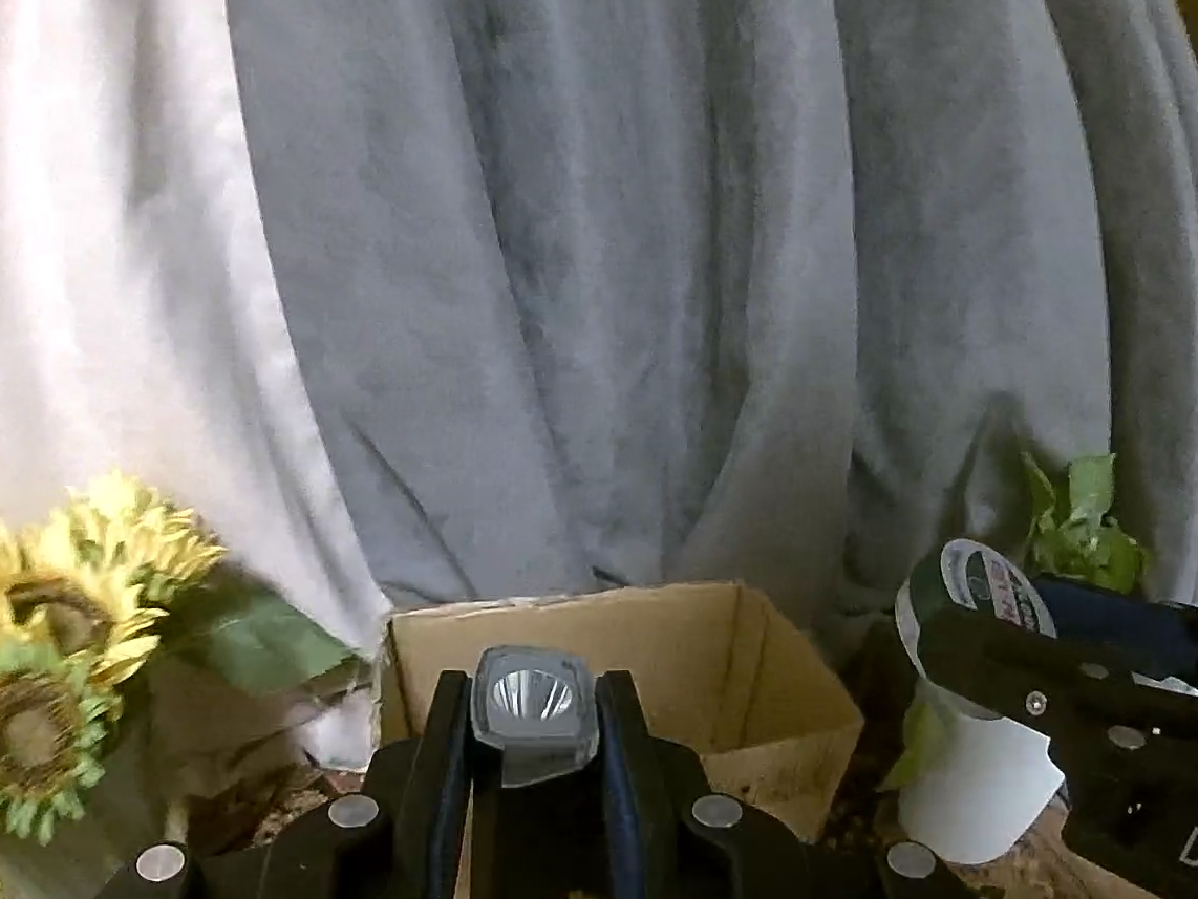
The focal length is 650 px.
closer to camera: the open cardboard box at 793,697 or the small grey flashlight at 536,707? small grey flashlight
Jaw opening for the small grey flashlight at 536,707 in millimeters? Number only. 20
